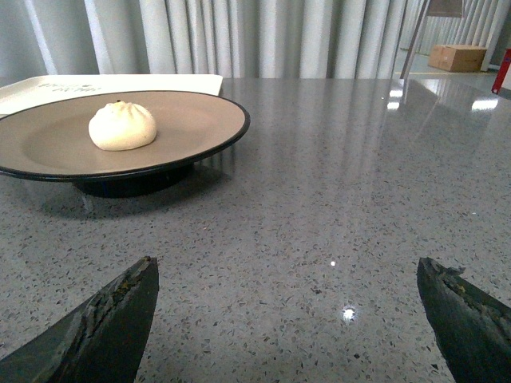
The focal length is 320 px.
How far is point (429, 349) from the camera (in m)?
0.148
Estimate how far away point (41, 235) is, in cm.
21.7
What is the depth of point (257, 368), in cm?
13.9
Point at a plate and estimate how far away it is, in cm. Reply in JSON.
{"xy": [46, 145], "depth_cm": 28.7}
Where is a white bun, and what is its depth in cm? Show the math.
Location: (123, 125)
Edge pixels: (89, 126), (155, 126)
Size in the image = 155 - 89 = 66 px
True size ≈ 5.6 cm
Depth = focal length * true size / size in the image = 320 * 5.6 / 66 = 27.2 cm
